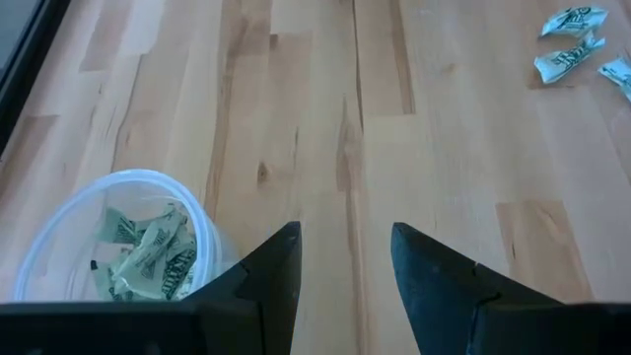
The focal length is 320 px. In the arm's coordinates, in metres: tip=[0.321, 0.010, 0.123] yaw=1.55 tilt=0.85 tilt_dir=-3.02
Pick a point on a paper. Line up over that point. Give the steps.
Paper: at (553, 64)
Spot straight below the gripper: (362, 292)
Offset right in the image ≈ 0.158 m
Offset up in the image ≈ 0.160 m
Image right, in the arm's axes = (cos(yaw), sin(yaw)) = (cos(1.55), sin(1.55)) = (0.021, 1.000)
Image up, in the arm's axes = (-sin(yaw), cos(yaw)) = (-1.000, 0.021)
Move = offset right × image right + offset up × image up = 0.158 × (0.021, 1.000) + 0.160 × (-1.000, 0.021) = (-0.157, 0.161) m
Target = tip + move = (0.321, 0.010) + (-0.157, 0.161) = (0.164, 0.171) m
Distance to move = √((-0.157)² + 0.161²) = 0.225 m
Lined up before moving (within 0.02 m)? 0.225 ≥ 0.02, so no
